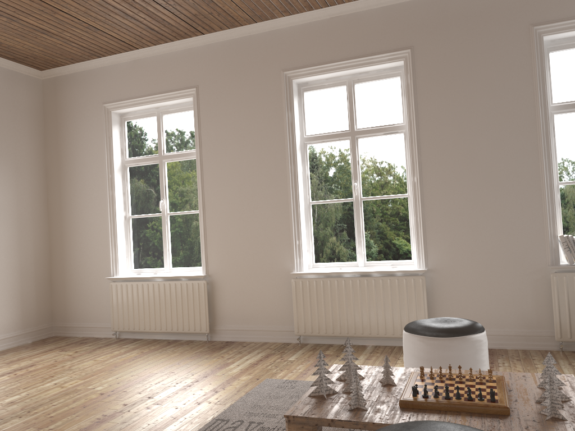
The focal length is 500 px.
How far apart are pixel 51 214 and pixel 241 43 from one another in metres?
2.99

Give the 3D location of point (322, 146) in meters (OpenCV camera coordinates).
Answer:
(0.34, -0.67, 4.87)

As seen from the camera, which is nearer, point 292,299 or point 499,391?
point 499,391

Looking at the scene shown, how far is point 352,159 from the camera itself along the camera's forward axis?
186 inches

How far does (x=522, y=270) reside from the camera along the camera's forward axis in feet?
13.3

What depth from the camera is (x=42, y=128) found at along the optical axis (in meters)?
5.86

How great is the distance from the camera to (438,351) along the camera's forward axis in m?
2.95

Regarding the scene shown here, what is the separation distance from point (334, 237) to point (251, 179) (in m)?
0.99

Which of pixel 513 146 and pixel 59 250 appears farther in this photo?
pixel 59 250

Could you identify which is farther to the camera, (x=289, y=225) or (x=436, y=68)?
(x=289, y=225)

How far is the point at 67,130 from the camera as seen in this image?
5.75 meters

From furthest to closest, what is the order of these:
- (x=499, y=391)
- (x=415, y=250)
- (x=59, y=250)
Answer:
1. (x=59, y=250)
2. (x=415, y=250)
3. (x=499, y=391)

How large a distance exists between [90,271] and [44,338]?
0.94 metres

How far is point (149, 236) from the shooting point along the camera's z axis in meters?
5.59

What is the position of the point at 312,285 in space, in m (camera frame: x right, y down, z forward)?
(0.23, 0.65, 4.60)

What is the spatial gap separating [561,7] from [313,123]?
227 centimetres

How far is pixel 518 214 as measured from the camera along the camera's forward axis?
4.05 meters

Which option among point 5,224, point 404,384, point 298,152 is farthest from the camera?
point 5,224

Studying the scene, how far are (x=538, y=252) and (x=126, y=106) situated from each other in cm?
434

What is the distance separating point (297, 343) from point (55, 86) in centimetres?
406

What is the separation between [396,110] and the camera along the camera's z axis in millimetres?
4616

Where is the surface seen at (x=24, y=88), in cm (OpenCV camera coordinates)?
(-299, -144, 566)

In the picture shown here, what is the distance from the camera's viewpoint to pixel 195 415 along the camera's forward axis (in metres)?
2.97
